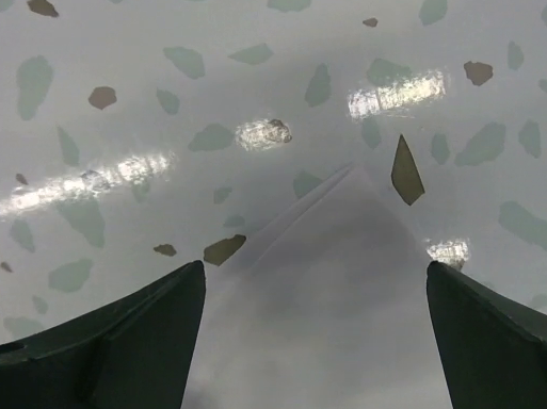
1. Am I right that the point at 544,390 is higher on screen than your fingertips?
No.
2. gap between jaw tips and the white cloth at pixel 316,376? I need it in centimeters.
The white cloth at pixel 316,376 is 6.2 centimeters away.
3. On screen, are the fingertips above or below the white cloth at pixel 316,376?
The fingertips appear above the white cloth at pixel 316,376 in the photo.
